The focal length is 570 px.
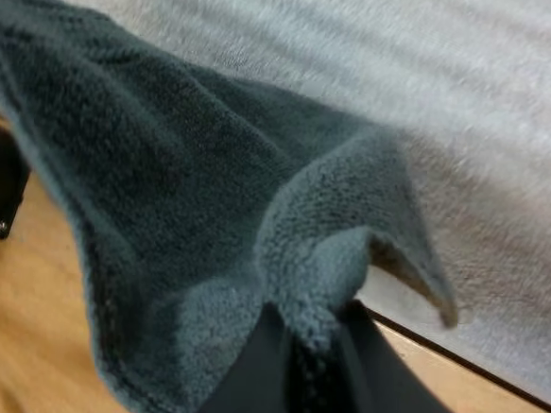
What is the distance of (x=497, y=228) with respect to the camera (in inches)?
14.55

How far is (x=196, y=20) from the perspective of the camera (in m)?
0.456

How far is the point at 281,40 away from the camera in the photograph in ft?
1.404

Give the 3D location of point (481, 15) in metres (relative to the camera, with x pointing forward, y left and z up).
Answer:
(0.375, -0.133, 0.124)

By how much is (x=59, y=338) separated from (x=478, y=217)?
370 millimetres

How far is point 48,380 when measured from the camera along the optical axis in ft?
1.712

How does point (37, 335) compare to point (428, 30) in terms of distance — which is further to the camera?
point (37, 335)

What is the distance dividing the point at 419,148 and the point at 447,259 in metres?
0.076

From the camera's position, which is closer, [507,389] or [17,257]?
[507,389]

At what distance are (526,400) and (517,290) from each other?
0.230ft

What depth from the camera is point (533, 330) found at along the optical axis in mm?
362

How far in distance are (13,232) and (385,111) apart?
0.353 meters

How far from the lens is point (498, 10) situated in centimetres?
37.1

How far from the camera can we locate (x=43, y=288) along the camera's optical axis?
520 mm

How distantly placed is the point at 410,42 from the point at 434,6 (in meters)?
0.027

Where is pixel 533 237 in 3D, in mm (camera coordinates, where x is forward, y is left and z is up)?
(361, -162, -20)

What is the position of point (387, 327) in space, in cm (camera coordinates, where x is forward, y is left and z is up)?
(40.3, -7.8, -8.5)

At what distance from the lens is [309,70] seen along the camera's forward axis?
16.50 inches

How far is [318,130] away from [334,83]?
0.125 ft

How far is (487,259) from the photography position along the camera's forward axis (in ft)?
1.221
